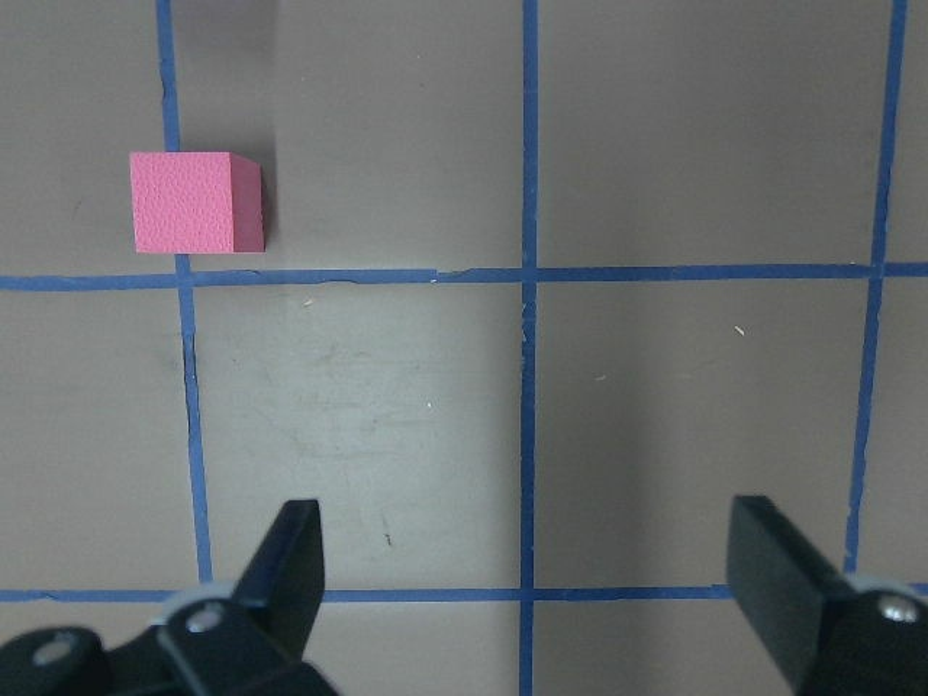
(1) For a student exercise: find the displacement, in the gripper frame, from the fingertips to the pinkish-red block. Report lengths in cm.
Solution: left by 18.6 cm, then up by 7.3 cm, then forward by 26.3 cm
